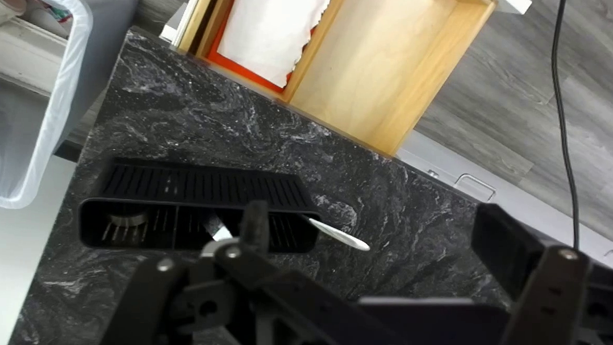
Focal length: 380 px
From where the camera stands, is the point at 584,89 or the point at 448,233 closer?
The point at 448,233.

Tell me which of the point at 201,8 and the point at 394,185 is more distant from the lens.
The point at 394,185.

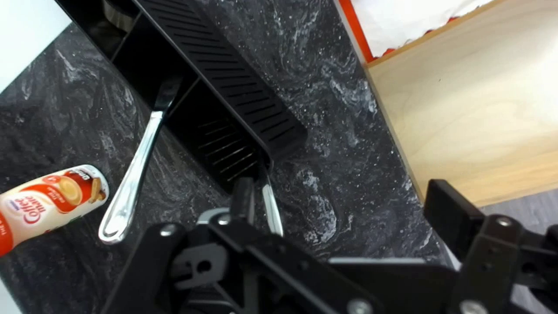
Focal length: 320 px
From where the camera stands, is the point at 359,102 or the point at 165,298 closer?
The point at 165,298.

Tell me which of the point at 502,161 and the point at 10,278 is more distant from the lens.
The point at 10,278.

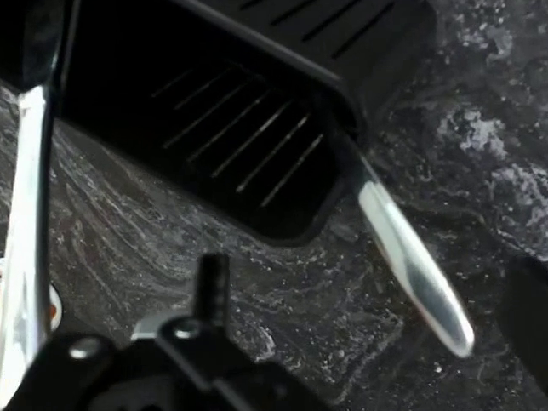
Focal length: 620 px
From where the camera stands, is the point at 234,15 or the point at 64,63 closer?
The point at 234,15.

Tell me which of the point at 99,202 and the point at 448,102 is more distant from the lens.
The point at 99,202.

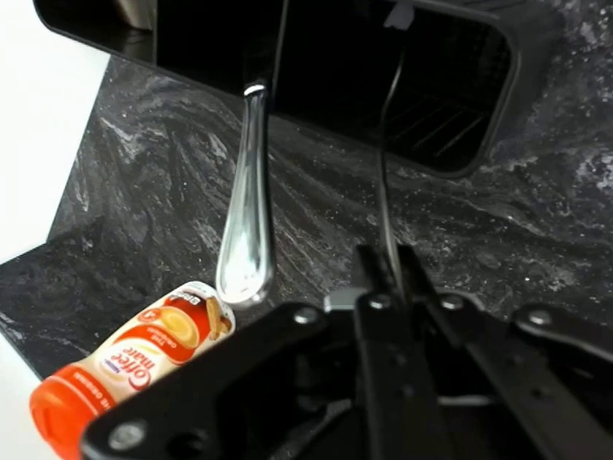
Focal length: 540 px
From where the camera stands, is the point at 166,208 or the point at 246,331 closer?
The point at 246,331.

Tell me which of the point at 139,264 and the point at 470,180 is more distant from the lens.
The point at 139,264.

